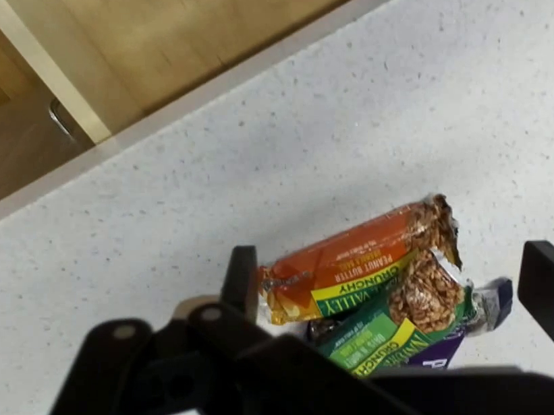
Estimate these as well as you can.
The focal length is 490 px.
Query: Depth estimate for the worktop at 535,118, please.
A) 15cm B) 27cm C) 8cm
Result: B
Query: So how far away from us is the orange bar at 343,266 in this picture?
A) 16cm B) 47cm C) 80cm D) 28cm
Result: D
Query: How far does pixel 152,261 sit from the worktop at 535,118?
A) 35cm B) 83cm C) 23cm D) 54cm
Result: C
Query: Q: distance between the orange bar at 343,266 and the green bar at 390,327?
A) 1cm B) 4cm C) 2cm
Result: B
